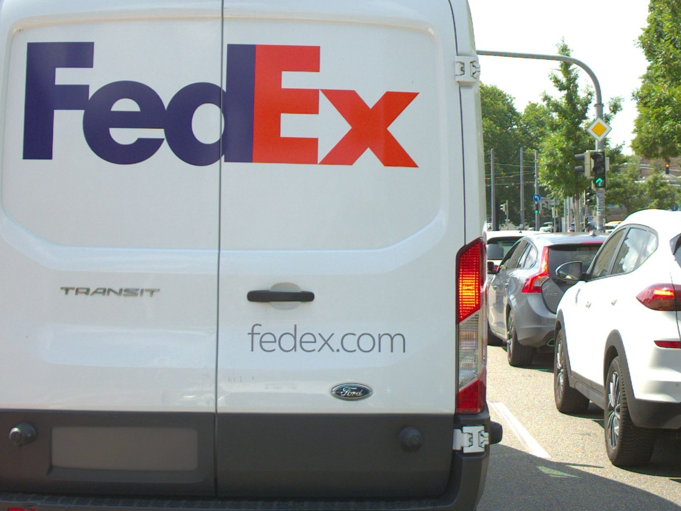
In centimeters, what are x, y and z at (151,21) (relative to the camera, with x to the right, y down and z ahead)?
(-68, -83, 525)

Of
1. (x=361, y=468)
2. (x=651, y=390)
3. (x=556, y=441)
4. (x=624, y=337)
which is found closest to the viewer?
(x=361, y=468)

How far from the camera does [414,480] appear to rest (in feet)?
16.8

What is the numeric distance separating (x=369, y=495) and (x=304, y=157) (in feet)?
3.97

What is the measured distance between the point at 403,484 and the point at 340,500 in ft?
0.79

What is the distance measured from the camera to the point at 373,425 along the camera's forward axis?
512 cm

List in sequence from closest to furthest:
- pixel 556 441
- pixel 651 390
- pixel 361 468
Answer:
pixel 361 468
pixel 651 390
pixel 556 441

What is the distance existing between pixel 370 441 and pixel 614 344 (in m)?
5.14

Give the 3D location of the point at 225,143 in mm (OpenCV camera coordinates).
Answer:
(-411, -395, 5188)

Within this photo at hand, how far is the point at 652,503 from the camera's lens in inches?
325

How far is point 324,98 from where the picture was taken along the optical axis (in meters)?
5.25

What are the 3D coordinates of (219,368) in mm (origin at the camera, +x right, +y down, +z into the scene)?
(-428, 395, 5161)

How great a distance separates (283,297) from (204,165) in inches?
21.6

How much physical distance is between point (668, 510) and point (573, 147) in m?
33.5

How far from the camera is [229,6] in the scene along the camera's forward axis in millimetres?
5235

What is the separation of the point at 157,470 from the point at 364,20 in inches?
69.6

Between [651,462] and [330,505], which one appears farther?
[651,462]

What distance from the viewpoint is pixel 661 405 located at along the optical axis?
8661mm

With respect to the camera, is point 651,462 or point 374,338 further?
point 651,462

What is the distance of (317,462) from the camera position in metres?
5.12

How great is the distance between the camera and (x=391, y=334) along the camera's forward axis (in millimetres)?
5175

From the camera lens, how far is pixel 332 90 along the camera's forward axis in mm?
5214
